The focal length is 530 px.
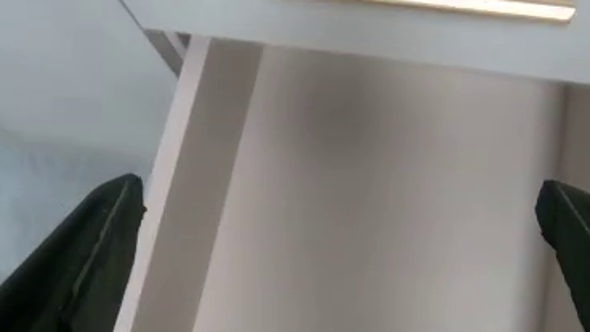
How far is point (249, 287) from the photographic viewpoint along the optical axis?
51.5 cm

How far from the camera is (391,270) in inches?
19.47

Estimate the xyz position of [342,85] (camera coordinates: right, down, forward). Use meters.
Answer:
(0.050, -0.083, 0.552)

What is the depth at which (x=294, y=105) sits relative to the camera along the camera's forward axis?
55.8cm

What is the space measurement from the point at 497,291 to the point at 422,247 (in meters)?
0.078

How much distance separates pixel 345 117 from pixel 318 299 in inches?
7.31

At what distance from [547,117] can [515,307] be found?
0.592 ft

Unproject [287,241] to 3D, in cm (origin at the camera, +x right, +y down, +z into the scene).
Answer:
(-0.7, 7.6, 52.3)

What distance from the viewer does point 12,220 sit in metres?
0.959

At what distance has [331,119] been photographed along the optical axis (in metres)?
0.546

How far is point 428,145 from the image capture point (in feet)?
1.698

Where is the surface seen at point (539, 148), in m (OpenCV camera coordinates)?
(0.233, -0.016, 0.493)

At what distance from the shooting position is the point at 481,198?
0.496m

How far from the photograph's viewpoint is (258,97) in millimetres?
568

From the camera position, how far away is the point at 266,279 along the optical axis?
0.514 metres

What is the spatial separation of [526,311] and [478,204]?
0.352 feet

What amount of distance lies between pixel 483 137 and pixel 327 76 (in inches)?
6.66

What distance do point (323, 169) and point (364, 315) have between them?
5.96 inches
